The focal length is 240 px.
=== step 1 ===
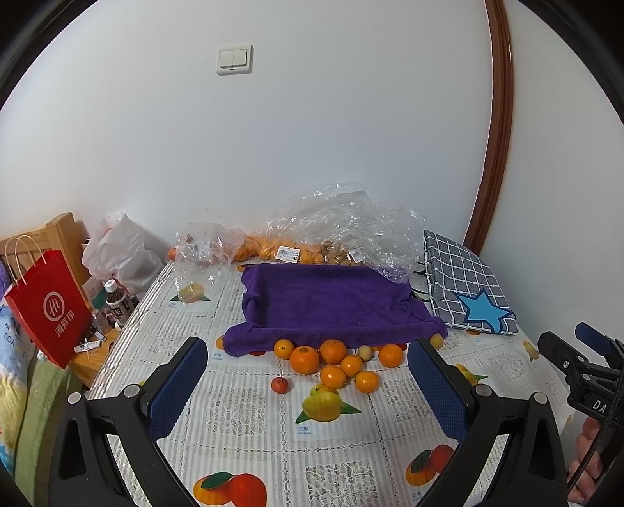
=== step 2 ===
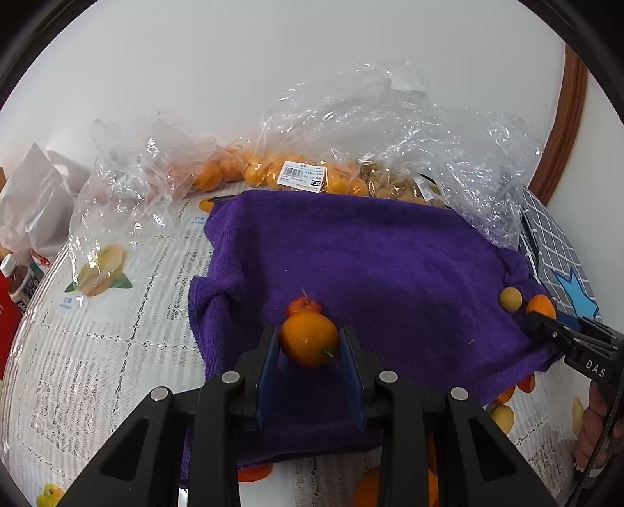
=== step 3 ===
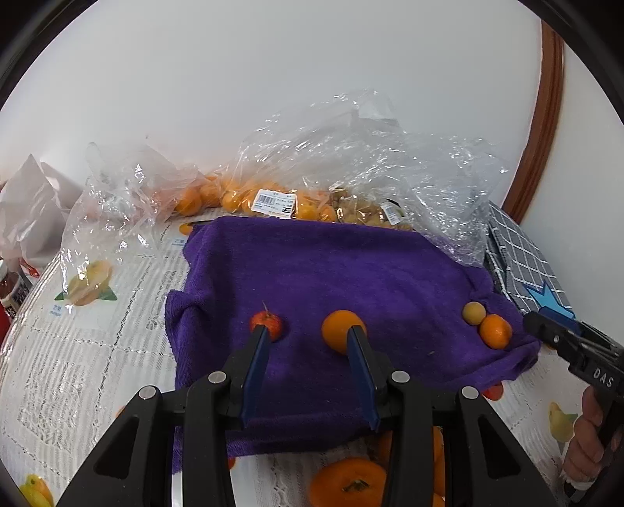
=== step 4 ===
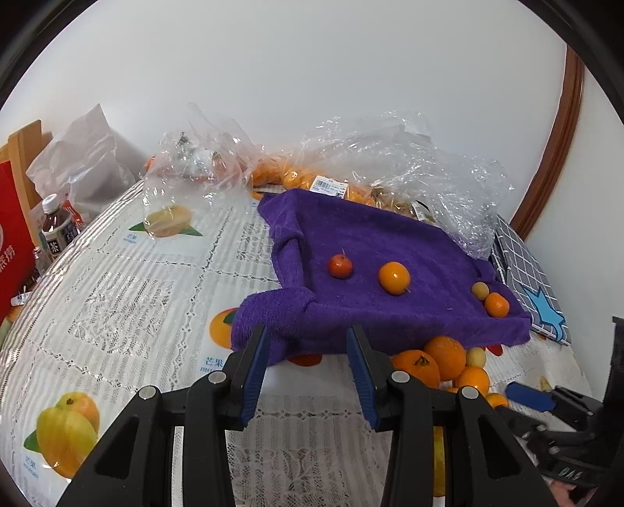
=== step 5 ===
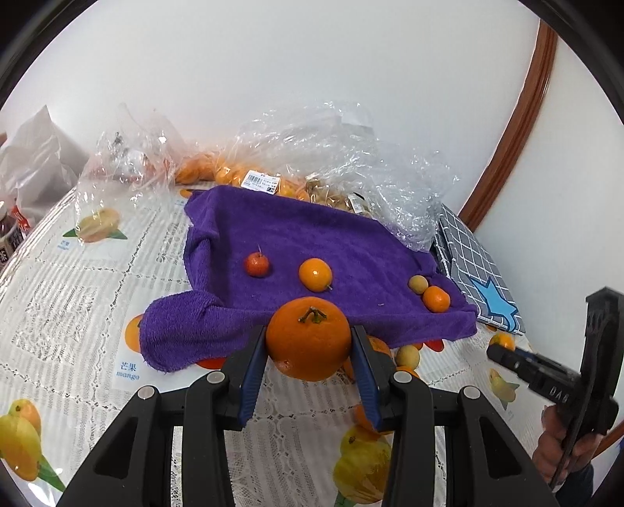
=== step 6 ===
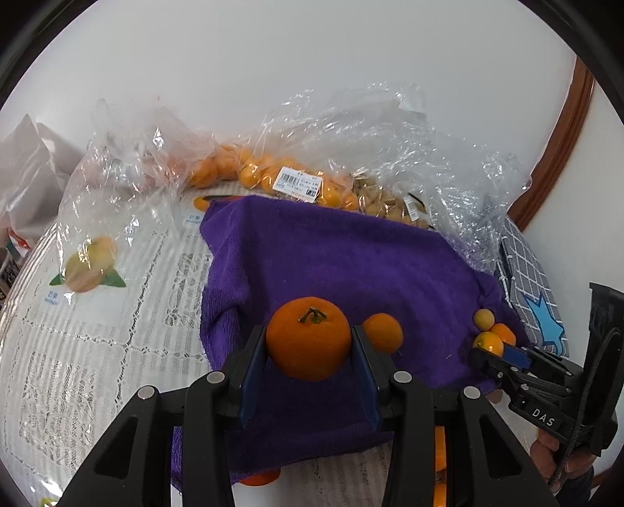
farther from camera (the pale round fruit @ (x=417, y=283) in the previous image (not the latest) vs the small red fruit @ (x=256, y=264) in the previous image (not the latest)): pale round fruit
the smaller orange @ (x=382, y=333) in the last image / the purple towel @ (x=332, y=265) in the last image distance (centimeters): 9
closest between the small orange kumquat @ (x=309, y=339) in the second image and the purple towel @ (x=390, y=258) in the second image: small orange kumquat
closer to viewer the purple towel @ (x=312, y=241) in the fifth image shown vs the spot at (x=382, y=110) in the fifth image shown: purple towel @ (x=312, y=241) in the fifth image shown
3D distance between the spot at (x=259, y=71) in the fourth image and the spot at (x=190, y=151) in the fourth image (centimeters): 22
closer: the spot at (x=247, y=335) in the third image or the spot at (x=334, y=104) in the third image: spot at (x=247, y=335) in the third image
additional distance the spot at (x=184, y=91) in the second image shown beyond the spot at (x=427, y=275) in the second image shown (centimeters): 4
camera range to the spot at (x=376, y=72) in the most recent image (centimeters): 27
